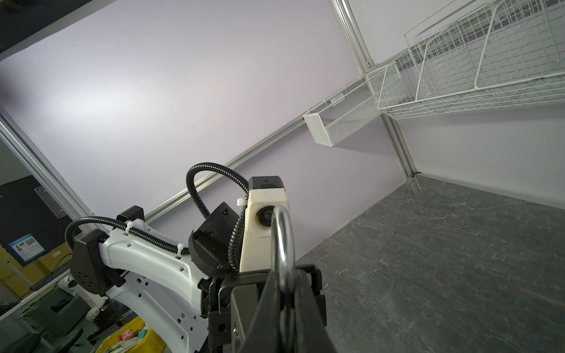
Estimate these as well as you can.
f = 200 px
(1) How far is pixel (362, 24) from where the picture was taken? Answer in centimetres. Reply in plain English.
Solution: Measured from the camera, pixel (362, 24) is 64.5 centimetres away.
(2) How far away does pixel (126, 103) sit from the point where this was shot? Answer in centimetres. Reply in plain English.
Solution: Pixel (126, 103) has a depth from the camera of 60.4 centimetres.
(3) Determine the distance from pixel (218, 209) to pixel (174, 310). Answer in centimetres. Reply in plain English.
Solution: Pixel (174, 310) lies at a distance from pixel (218, 209) of about 26.5 centimetres.
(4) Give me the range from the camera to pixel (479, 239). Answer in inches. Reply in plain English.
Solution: Seen from the camera, pixel (479, 239) lies at a depth of 16.7 inches.
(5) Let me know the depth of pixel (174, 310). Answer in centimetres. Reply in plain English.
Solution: Relative to the camera, pixel (174, 310) sits at a depth of 37.0 centimetres.
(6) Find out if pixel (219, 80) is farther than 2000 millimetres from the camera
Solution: No
